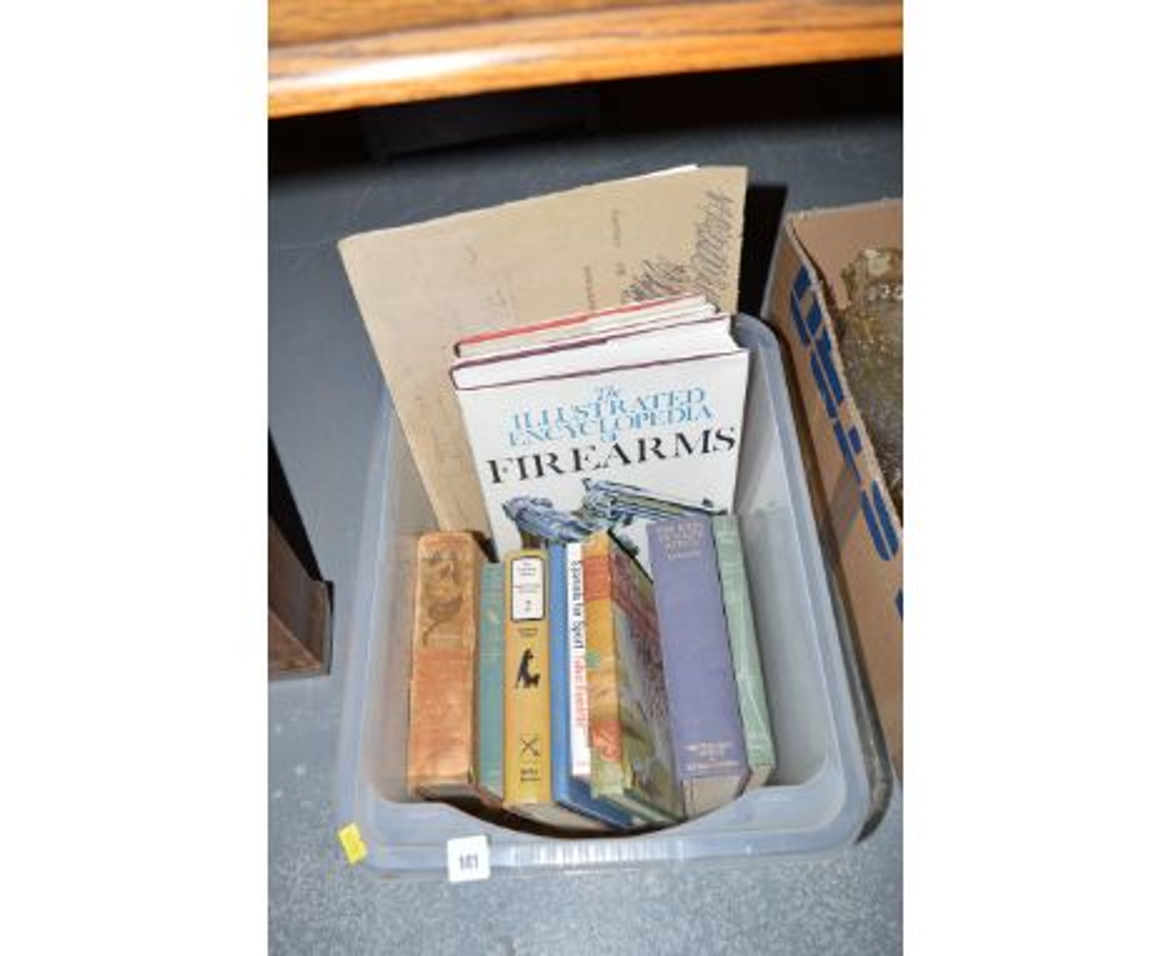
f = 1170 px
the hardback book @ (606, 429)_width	0.21 m
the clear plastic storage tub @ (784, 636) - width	0.36 m
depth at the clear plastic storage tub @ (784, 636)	0.90 m
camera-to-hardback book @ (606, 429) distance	0.86 m
